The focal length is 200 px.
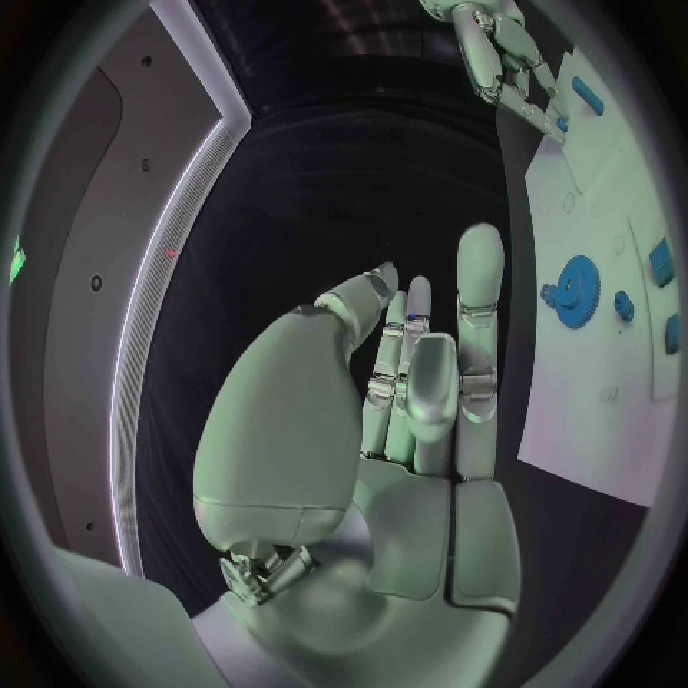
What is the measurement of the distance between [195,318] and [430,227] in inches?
45.10

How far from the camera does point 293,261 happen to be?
0.727m

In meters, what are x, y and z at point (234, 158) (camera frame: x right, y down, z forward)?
(-0.881, -1.168, 1.106)

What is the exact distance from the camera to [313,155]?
32.89 inches

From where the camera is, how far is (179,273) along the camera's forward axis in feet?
3.238

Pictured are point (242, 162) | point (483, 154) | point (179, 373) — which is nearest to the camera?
point (483, 154)

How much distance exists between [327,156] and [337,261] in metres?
0.538

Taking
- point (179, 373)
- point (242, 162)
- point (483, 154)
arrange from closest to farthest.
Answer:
1. point (483, 154)
2. point (179, 373)
3. point (242, 162)

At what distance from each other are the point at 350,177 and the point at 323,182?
12.9 centimetres

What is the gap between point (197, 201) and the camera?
105.9 centimetres

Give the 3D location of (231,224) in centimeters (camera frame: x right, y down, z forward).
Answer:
(-64.6, -53.8, 90.0)

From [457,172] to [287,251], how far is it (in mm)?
775

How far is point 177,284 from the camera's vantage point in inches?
38.27

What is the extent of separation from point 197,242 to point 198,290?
350mm

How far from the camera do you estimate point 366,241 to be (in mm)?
663

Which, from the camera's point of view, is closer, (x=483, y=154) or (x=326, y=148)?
(x=483, y=154)

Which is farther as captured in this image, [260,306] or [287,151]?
[287,151]

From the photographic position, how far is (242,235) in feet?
2.779

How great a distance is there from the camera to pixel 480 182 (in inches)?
23.05

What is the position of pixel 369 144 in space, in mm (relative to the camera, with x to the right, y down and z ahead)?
(110, -784, 756)

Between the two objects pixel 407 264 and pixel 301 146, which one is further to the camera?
pixel 301 146

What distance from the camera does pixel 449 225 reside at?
595mm

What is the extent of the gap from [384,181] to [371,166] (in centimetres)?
10.4
